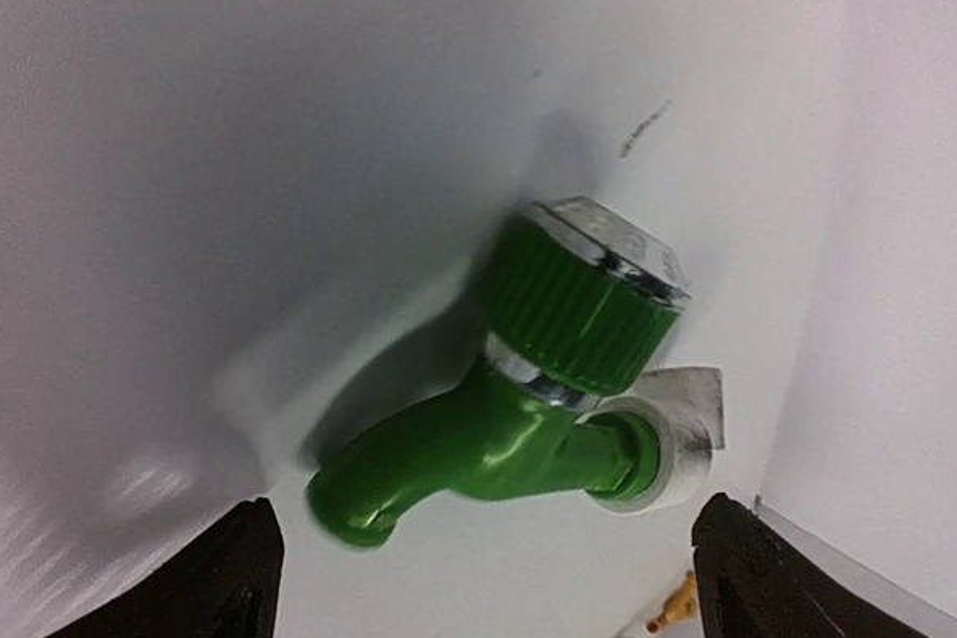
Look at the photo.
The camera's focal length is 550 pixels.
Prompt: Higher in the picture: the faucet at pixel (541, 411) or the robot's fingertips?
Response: the faucet at pixel (541, 411)

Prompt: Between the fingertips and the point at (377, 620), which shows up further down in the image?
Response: the point at (377, 620)

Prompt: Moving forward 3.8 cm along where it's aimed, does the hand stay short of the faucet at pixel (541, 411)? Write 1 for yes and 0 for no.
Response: 0

